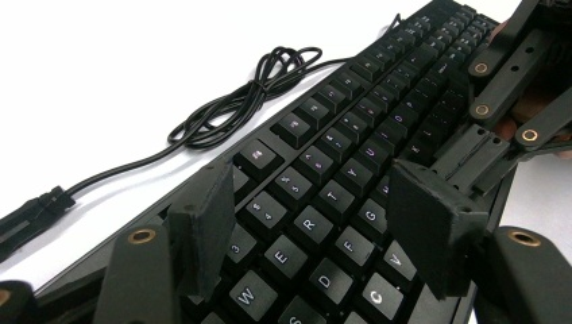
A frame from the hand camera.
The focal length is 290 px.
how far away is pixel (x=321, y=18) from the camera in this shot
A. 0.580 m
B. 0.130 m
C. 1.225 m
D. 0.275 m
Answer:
D
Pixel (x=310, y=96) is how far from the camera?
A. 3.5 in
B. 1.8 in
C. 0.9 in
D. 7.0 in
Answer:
D
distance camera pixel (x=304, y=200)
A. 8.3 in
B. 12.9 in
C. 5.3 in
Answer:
C
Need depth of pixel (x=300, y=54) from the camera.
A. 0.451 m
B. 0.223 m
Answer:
B
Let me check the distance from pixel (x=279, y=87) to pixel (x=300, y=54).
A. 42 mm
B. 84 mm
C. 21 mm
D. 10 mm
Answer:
A
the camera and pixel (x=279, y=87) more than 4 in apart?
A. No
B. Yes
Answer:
B
